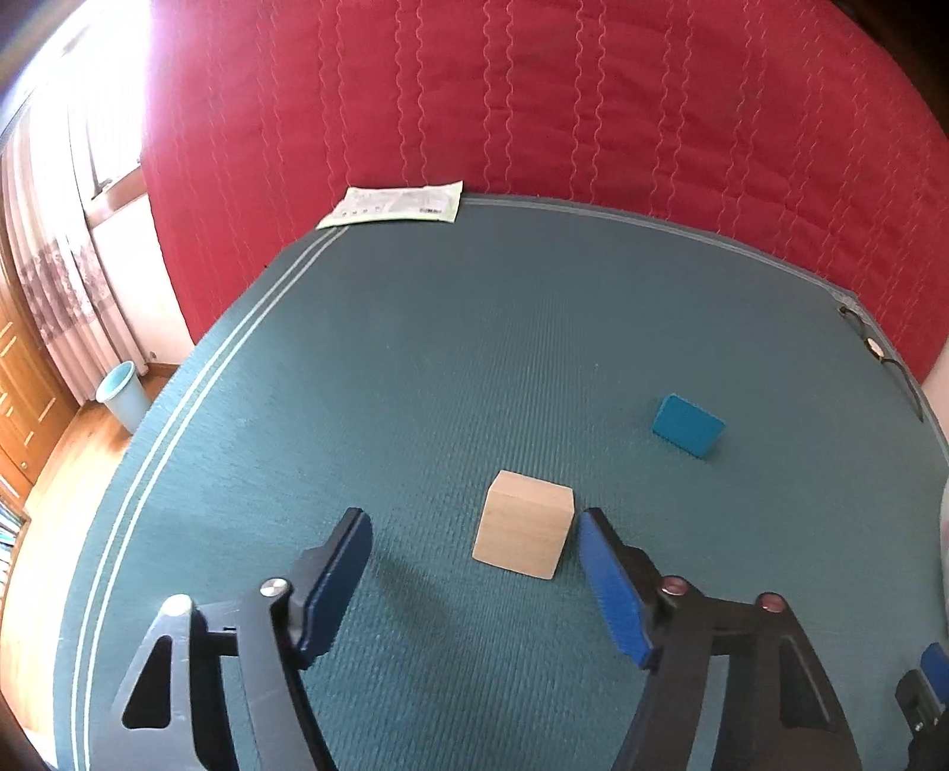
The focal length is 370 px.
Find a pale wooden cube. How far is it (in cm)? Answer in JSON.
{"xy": [525, 540], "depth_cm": 11.5}
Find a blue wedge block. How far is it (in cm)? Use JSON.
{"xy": [688, 424], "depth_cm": 14.1}
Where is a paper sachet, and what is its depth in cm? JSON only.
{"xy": [395, 205], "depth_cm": 32.9}
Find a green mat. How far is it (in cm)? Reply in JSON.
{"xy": [416, 368], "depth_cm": 18.3}
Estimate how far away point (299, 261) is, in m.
0.27
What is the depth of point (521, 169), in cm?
34.4
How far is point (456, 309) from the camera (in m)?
0.22
